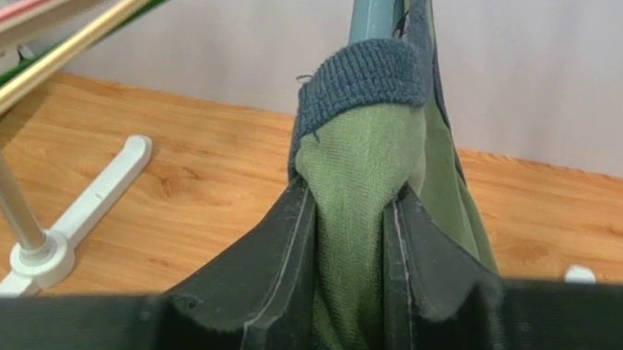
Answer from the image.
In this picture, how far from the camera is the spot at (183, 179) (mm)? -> about 743 millimeters
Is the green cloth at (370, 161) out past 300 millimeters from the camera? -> no
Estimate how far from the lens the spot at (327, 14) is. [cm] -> about 68.0 centimeters
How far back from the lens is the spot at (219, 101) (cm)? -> about 83.9 centimeters
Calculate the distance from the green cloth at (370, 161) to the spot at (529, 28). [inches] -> about 21.9 inches
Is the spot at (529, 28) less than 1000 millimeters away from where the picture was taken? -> yes
